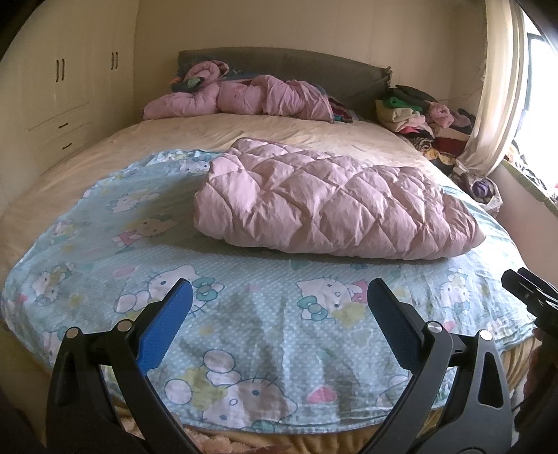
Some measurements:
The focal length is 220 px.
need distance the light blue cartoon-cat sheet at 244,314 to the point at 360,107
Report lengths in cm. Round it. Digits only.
216

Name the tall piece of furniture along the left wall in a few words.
a cream wardrobe with drawers

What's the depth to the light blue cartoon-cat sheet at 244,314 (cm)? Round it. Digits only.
24

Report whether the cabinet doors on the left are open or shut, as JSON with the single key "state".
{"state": "shut"}

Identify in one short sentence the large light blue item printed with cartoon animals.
It is a sheet spread over the bed.

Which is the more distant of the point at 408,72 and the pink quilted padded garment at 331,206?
point at 408,72

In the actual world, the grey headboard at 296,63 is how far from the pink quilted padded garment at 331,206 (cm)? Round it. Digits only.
202

